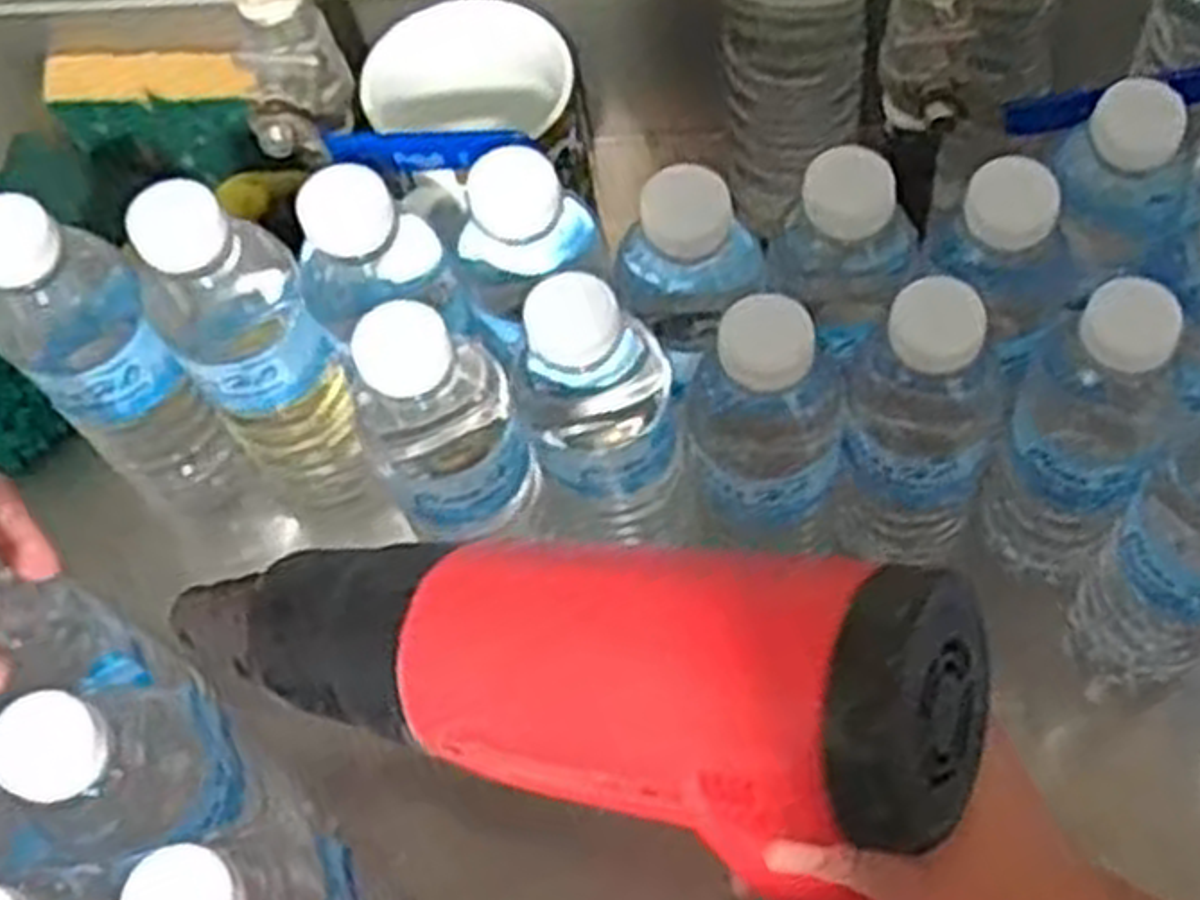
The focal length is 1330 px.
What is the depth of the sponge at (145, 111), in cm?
60.9
